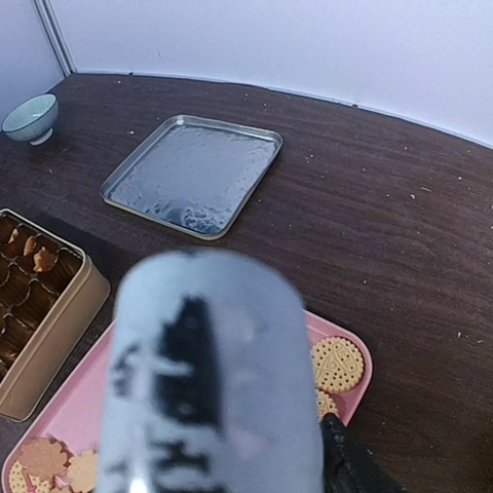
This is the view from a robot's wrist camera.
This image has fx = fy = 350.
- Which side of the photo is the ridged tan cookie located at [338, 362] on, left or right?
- right
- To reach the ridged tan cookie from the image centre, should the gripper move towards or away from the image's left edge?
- away from
